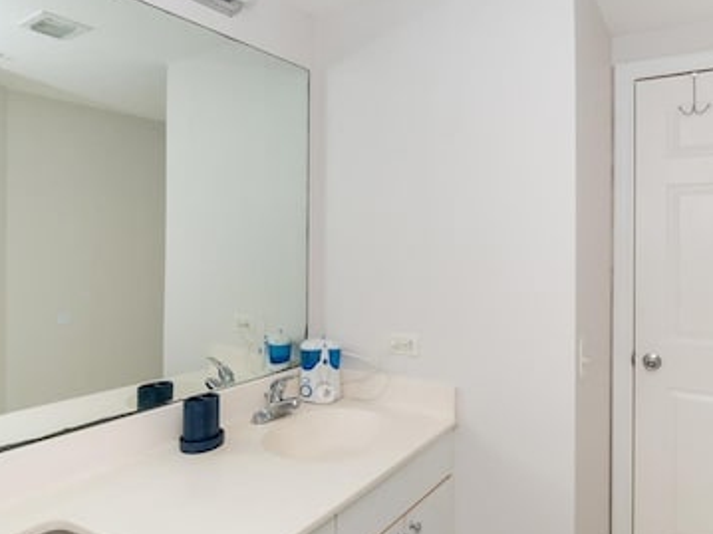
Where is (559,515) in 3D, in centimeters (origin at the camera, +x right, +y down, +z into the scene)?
(62, 77, 157)

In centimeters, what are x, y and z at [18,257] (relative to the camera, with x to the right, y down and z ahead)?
(-81, -2, 119)

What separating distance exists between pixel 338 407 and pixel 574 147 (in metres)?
1.16

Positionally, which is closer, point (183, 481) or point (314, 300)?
point (183, 481)

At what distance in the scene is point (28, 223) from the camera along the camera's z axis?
1.20 meters

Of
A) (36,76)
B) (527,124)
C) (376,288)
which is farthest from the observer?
(376,288)

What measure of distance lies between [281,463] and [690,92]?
213cm

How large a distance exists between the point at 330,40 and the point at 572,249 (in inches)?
48.4

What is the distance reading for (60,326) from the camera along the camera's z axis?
1.26m

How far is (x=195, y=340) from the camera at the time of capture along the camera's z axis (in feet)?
5.25

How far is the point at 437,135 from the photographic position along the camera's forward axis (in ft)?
5.79

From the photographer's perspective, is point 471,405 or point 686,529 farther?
point 686,529

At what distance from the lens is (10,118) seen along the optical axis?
119 cm

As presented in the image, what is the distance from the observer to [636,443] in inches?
87.4

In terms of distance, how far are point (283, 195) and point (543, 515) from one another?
141 cm

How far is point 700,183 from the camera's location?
6.84 feet

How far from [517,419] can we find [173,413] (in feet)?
3.52

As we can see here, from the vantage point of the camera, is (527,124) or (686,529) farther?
(686,529)

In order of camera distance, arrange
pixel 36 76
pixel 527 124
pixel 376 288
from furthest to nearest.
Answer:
pixel 376 288 → pixel 527 124 → pixel 36 76

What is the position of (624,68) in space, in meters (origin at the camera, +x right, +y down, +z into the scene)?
(1.15, -0.85, 2.21)

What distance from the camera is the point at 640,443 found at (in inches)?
87.1

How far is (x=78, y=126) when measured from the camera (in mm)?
1303

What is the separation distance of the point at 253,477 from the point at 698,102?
219 cm
